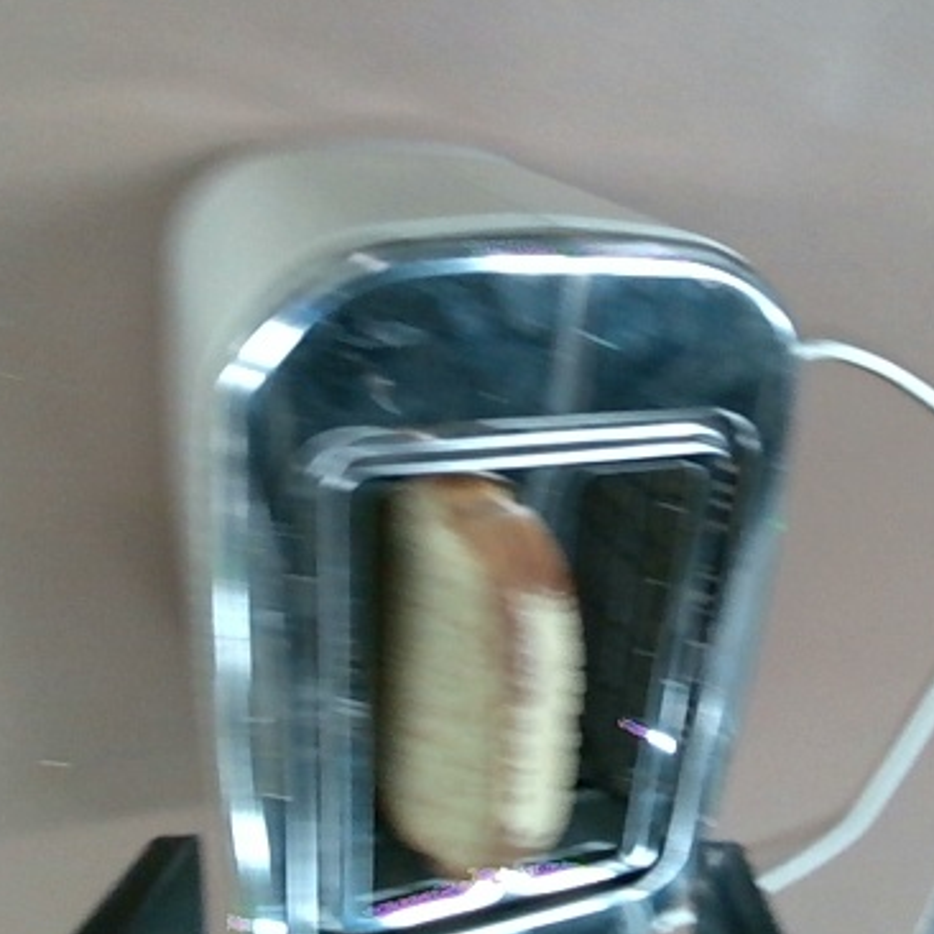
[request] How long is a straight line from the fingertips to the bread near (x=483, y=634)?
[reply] about 0.068 m
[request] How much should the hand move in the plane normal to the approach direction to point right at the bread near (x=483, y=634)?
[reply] right by 0.003 m, up by 0.026 m
